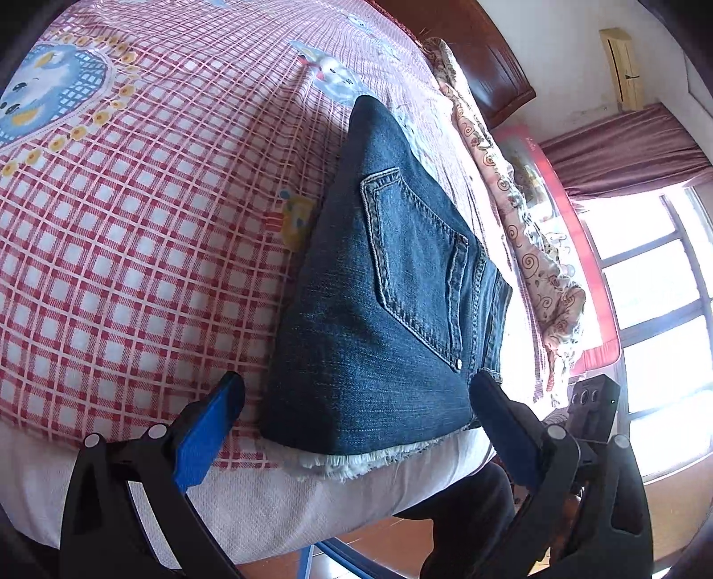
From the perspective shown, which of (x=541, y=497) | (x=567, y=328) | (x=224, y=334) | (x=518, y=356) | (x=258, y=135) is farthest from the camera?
(x=567, y=328)

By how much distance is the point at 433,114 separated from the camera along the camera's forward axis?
640 mm

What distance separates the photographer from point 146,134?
0.090m

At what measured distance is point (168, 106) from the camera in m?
0.100

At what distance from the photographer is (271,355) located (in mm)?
123

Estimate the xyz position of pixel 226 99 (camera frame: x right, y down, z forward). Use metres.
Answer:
(-0.087, -0.135, 0.134)

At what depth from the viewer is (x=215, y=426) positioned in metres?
0.078

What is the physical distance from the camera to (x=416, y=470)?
0.184m

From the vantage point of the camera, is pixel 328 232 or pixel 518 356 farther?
pixel 518 356

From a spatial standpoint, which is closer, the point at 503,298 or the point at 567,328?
the point at 503,298

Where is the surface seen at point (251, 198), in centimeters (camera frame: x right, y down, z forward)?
(-5.6, -5.5, 13.5)

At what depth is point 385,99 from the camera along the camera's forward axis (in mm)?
358

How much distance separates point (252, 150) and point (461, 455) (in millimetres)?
327

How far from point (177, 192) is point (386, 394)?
5.38 inches

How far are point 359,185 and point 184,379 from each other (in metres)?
0.119

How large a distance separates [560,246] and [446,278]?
149.7cm

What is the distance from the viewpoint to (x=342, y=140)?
0.219 metres

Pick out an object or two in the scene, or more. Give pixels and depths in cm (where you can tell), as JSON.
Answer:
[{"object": "bright window", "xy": [660, 290]}, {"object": "floral blanket", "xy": [526, 232], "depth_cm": 71.6}, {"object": "red-and-white checked sheet", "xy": [134, 245], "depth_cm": 8.5}, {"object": "wooden headboard", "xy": [481, 54]}]
